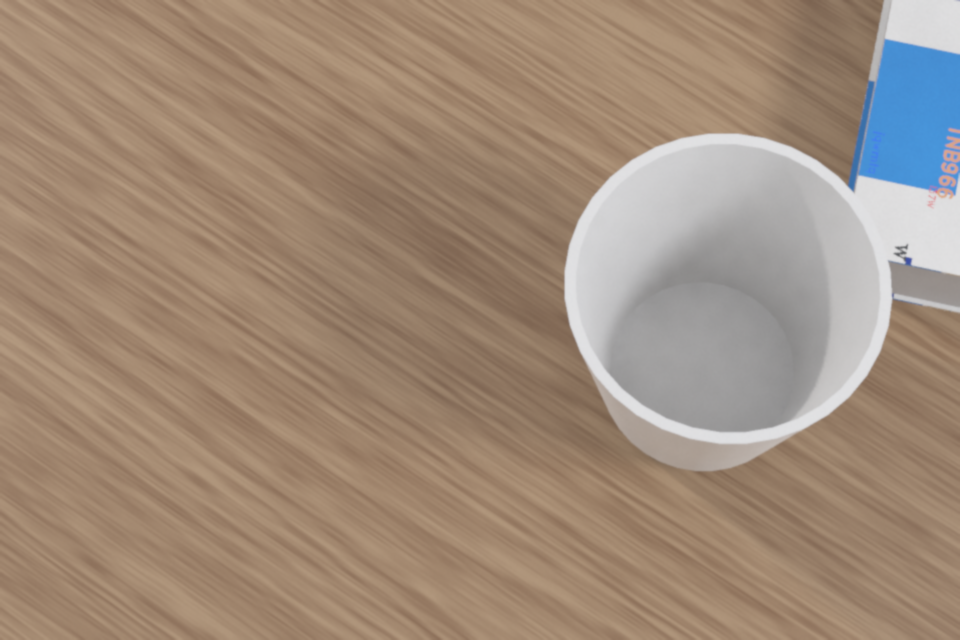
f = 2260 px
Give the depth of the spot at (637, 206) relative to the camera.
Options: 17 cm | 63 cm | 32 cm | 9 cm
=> 63 cm
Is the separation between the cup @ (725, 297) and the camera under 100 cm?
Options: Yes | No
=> Yes
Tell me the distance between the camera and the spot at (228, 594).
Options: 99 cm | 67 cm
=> 67 cm
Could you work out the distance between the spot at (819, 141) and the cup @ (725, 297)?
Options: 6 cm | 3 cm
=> 6 cm
